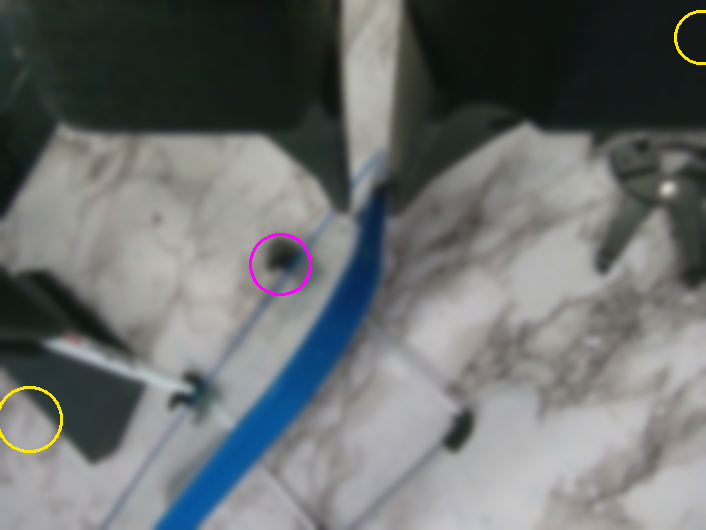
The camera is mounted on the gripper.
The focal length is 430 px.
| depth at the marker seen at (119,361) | 21.5 cm |
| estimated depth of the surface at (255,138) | 30.5 cm |
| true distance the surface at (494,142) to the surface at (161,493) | 38.9 cm |
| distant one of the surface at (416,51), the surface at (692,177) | the surface at (692,177) |
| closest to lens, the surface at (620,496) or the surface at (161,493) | the surface at (620,496) |
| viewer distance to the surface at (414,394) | 27.3 cm |
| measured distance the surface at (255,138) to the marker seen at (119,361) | 17.1 cm |
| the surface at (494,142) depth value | 24.2 cm |
